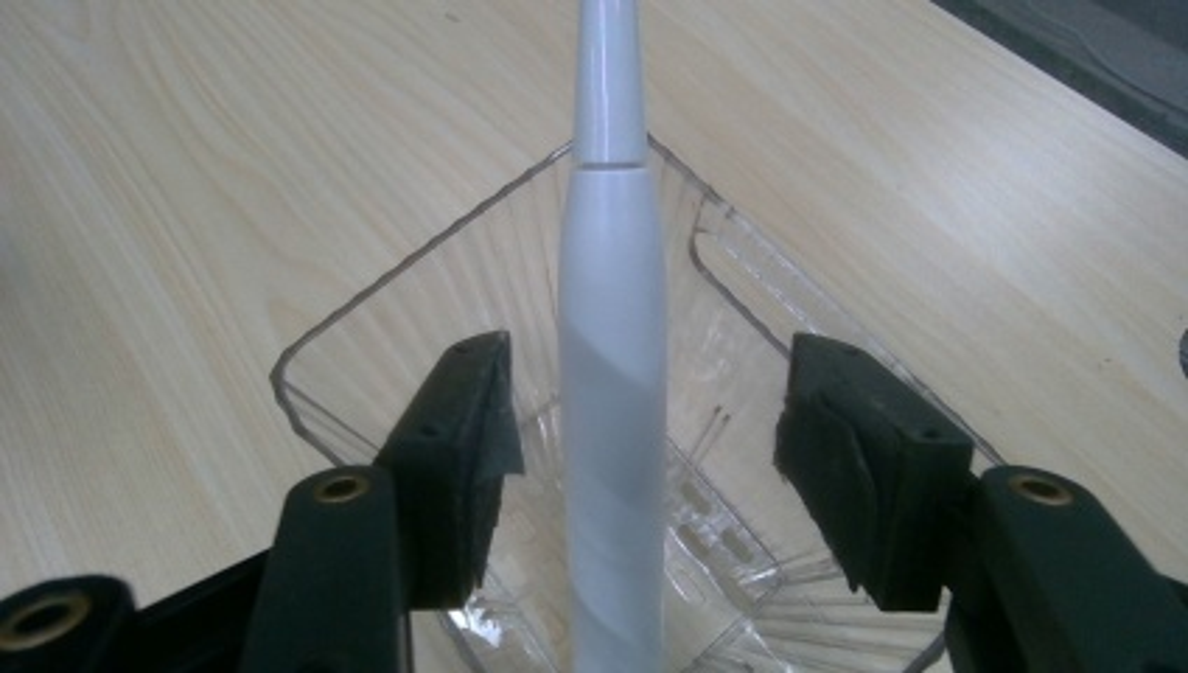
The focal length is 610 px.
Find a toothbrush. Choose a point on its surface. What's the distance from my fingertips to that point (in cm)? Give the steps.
Where the fingertips would meet: at (641, 371), depth ~ 11.2 cm
Toothbrush: at (612, 391), depth ~ 11.8 cm
Ahead = object depth - fingertip depth = 11.8 - 11.2 = 0.6 cm
Right of the fingertips ~ -0.5 cm
Down from the fingertips ~ 0.4 cm
Straight-line distance = sqrt(ahead**2 + right**2 + down**2) = sqrt(0.6**2 + (-0.5)**2 + 0.4**2) = 0.9 cm
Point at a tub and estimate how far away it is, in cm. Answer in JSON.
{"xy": [351, 315], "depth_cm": 11.8}
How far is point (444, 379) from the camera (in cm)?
8.4
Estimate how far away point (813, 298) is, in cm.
24.2
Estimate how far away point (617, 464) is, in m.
0.122
